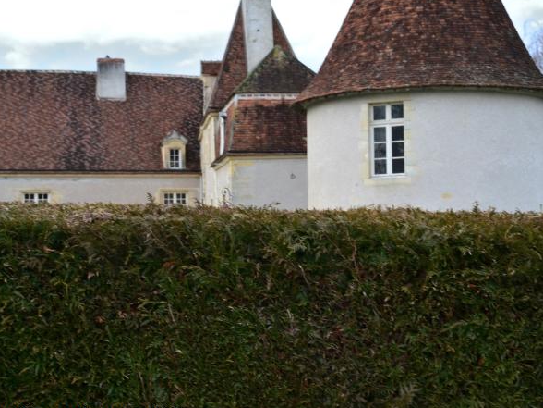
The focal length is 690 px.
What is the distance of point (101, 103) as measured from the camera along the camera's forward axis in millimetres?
32805

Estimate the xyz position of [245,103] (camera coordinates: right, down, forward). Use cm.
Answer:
(-78, -297, 2040)

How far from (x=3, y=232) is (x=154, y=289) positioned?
3.65 ft

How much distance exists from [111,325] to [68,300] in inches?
13.5

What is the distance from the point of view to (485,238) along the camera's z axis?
465cm

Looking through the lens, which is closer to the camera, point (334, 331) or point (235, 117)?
point (334, 331)

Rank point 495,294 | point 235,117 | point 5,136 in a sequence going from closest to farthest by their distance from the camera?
1. point 495,294
2. point 235,117
3. point 5,136

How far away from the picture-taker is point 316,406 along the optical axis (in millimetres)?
4838

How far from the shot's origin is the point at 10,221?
4.82 meters

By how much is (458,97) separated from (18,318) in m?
10.9

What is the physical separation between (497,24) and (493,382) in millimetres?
11503

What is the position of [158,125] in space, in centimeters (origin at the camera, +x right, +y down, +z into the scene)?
(-534, -371, 3263)

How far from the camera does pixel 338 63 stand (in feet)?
48.5

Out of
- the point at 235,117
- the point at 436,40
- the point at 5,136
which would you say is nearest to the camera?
the point at 436,40

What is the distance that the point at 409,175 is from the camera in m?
14.0

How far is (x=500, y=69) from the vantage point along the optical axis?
13876 mm

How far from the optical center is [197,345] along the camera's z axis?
4851 millimetres

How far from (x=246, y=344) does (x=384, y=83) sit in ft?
31.9

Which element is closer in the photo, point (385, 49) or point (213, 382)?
point (213, 382)

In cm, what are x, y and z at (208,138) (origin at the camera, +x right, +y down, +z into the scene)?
(-254, -264, 2777)

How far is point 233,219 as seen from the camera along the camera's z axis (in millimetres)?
4838

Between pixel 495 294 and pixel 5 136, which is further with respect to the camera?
pixel 5 136

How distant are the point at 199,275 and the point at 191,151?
2784 centimetres
